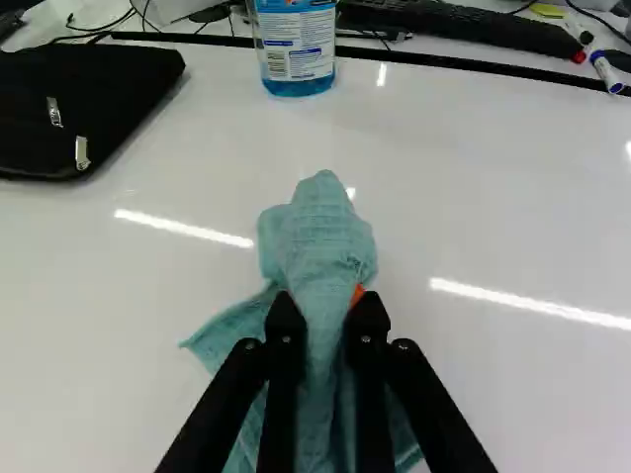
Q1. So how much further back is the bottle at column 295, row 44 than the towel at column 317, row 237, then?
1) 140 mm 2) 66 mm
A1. 1) 140 mm

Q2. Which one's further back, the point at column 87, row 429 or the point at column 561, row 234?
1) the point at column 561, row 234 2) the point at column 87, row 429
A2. 1) the point at column 561, row 234

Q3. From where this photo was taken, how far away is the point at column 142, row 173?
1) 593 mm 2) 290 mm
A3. 2) 290 mm

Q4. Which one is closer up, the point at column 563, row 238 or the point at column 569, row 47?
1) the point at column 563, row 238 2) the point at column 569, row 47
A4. 1) the point at column 563, row 238

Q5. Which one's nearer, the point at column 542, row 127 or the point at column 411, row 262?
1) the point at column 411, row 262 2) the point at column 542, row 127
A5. 1) the point at column 411, row 262

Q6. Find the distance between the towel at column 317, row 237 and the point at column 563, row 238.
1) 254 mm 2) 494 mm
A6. 1) 254 mm

